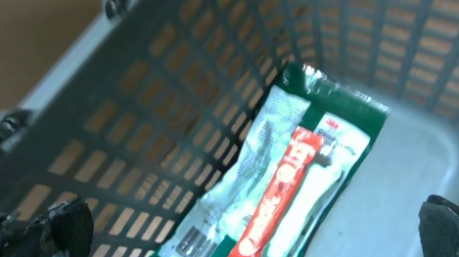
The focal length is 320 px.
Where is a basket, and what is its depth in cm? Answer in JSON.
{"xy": [421, 9], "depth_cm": 24.6}
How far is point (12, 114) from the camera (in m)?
0.187
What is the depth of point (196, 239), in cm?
34.2
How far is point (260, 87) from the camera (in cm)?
37.5
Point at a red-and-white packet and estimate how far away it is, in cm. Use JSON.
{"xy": [306, 142], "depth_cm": 33.0}
